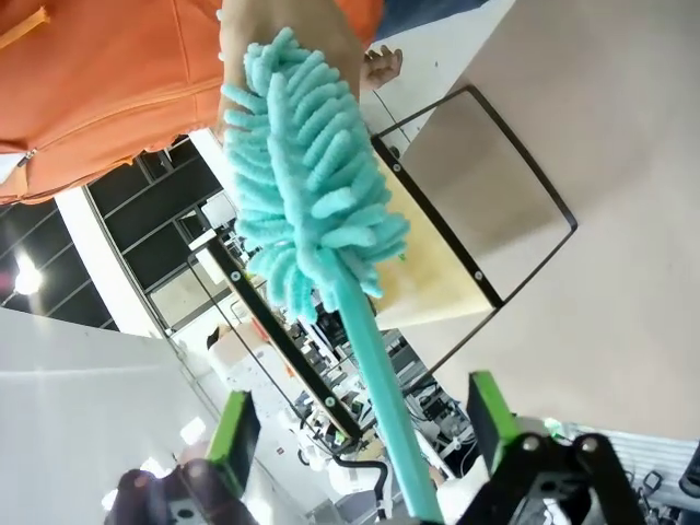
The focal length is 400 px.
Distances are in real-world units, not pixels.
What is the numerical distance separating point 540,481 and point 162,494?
0.340 feet

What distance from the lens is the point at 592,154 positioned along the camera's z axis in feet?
1.13

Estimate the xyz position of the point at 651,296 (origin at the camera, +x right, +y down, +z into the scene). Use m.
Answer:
(0.352, 0.026, 0.357)

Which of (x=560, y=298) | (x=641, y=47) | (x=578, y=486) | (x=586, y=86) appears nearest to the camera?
(x=578, y=486)

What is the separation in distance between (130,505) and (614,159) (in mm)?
441

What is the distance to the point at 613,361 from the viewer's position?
0.47 meters

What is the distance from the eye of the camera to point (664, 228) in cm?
30.1

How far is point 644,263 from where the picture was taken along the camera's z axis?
0.35m

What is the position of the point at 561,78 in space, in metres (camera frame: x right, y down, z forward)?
(0.218, -0.195, 0.321)

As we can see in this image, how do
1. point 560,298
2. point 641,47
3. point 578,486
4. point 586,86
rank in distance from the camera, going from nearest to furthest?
point 578,486 → point 641,47 → point 586,86 → point 560,298

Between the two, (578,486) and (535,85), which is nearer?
(578,486)

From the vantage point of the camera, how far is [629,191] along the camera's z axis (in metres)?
0.32

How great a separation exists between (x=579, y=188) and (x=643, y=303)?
158mm

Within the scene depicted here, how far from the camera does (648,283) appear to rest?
355mm

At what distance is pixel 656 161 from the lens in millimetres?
274

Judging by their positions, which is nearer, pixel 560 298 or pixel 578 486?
pixel 578 486

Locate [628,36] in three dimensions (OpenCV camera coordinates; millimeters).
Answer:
(240, -200, 226)

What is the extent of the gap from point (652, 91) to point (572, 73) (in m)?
0.09

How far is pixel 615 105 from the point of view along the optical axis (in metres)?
0.28

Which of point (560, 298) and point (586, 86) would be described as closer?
point (586, 86)

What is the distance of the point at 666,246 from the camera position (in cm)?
30.9

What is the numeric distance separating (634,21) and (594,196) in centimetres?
20.6

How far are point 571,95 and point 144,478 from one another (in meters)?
0.44
